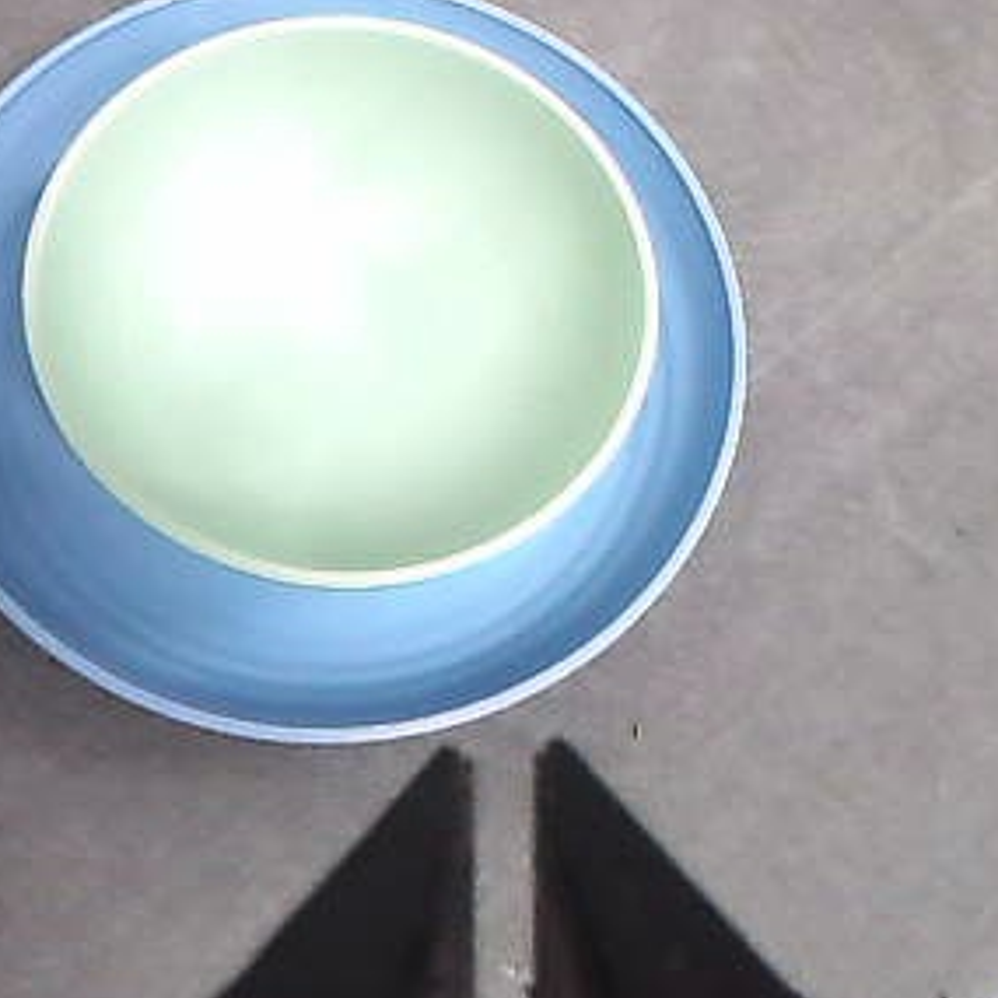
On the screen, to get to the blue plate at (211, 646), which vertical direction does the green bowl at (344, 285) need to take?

down

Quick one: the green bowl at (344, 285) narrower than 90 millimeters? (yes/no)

no

